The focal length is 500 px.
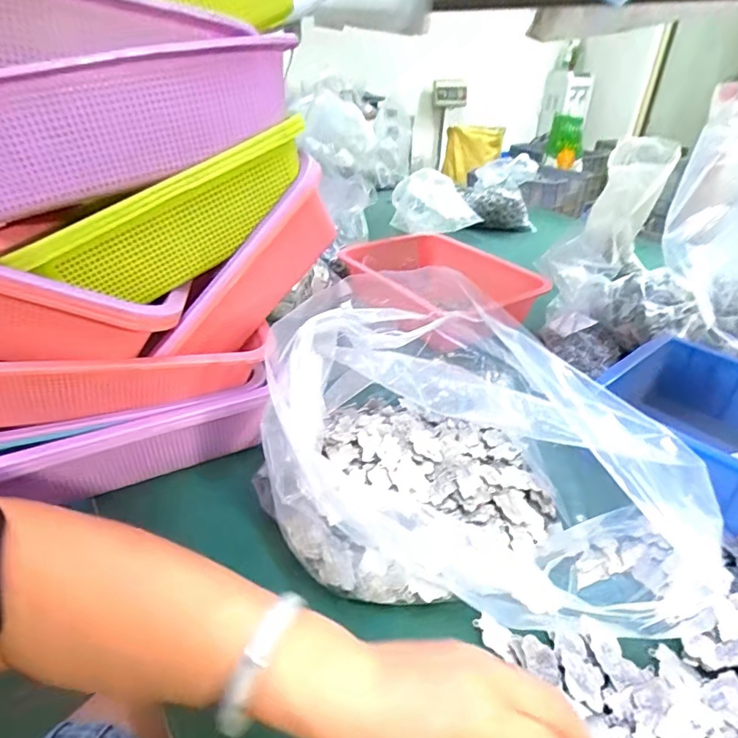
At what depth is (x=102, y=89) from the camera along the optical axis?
309mm

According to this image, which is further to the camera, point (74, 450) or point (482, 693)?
point (74, 450)

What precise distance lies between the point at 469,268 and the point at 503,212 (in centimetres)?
41.9

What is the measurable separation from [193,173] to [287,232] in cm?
9.2

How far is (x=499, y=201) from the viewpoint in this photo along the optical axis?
1172mm

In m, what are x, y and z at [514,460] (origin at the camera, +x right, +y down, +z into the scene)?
(0.143, 0.090, 0.491)

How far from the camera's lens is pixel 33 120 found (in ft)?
0.990

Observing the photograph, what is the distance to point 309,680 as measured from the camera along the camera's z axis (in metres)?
0.224

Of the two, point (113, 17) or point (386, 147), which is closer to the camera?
point (113, 17)

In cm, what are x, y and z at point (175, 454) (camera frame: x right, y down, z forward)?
(-18.3, 8.1, 47.0)

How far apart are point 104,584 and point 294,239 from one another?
0.993 ft

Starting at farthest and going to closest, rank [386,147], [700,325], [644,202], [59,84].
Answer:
[386,147]
[644,202]
[700,325]
[59,84]

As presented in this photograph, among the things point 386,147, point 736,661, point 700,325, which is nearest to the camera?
point 736,661

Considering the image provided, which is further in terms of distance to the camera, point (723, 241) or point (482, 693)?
point (723, 241)

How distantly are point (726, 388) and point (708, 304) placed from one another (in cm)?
11.5

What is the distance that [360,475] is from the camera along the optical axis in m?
0.430

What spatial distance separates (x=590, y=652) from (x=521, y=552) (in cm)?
8.2

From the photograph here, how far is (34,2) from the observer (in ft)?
0.913

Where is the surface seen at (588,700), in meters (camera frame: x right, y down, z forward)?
(0.144, 0.217, 0.326)

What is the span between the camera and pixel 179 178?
0.360 m

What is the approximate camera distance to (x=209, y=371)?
0.459m

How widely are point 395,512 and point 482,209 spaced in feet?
3.126

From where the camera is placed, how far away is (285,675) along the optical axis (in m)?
0.227
